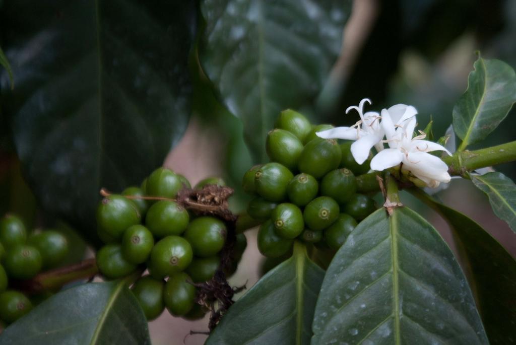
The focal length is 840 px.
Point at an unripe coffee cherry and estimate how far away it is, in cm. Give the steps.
Location: (116, 216)
Endpoints: (99, 235), (130, 200)
Size in the image = √((130 - 99)² + (235 - 200)²) = 47 px
True size ≈ 1.5 cm
Depth = focal length × true size / size in the image = 840 × 1.5 / 47 = 26.8 cm
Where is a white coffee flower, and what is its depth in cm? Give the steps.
Location: (368, 129)
Endpoints: (320, 136), (413, 108)
Size in the image = √((413 - 320)² + (136 - 108)²) = 97 px
True size ≈ 3.1 cm
Depth = focal length × true size / size in the image = 840 × 3.1 / 97 = 26.8 cm
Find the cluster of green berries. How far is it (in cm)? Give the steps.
Location: (162, 244)
Endpoints: (127, 188), (203, 313)
Size in the image = √((203 - 127)² + (313 - 188)²) = 146 px
True size ≈ 4.7 cm
Depth = focal length × true size / size in the image = 840 × 4.7 / 146 = 27.0 cm
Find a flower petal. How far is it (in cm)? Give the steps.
Location: (426, 167)
Endpoints: (403, 157), (450, 177)
Size in the image = √((450 - 403)² + (177 - 157)²) = 51 px
True size ≈ 1.5 cm
Depth = focal length × true size / size in the image = 840 × 1.5 / 51 = 24.7 cm
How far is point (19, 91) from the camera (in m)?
0.328
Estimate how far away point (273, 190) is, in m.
0.261
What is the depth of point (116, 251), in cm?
27.1
